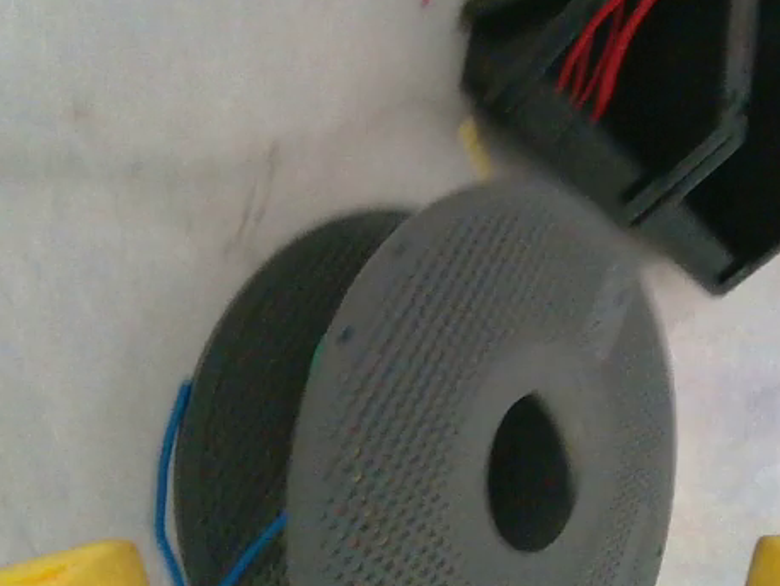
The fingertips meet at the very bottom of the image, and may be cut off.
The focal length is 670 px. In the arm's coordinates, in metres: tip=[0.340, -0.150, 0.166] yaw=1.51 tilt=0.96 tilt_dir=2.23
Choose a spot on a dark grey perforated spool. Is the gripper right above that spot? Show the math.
Dark grey perforated spool: at (486, 413)
Spot straight below the gripper: (83, 487)
Gap right in the image ≈ 0.093 m
Gap up in the image ≈ 0.020 m
Image right, in the arm's axes = (cos(yaw), sin(yaw)) = (cos(1.51), sin(1.51)) = (0.061, 0.998)
Image up, in the arm's axes = (-sin(yaw), cos(yaw)) = (-0.998, 0.061)
Move = gap right · image right + gap up · image up = 0.093 · (0.061, 0.998) + 0.020 · (-0.998, 0.061) = (-0.014, 0.094) m
Goal = tip + move = (0.340, -0.150) + (-0.014, 0.094) = (0.326, -0.056) m
Length of the move = √((-0.014)² + 0.094²) = 0.095 m
Lined up (within 0.02 m)? 0.095 ≥ 0.02, so no
